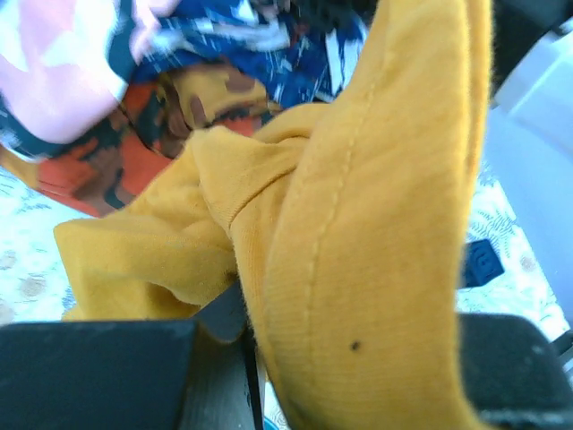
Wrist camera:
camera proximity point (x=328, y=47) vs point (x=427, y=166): Point (x=427, y=166)
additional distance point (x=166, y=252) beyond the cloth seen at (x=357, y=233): 6 centimetres
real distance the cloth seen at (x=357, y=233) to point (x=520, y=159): 64 centimetres
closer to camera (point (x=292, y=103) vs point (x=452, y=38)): Point (x=452, y=38)
